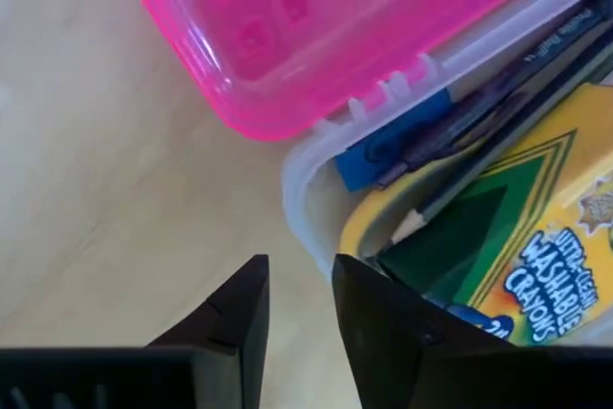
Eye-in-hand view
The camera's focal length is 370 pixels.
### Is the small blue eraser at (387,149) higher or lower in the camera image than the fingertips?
higher

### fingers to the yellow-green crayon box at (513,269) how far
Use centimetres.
7.0 centimetres

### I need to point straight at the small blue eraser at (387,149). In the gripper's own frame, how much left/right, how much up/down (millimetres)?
right: 36 millimetres and up: 30 millimetres

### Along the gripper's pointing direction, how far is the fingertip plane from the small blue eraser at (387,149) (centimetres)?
4.1 centimetres

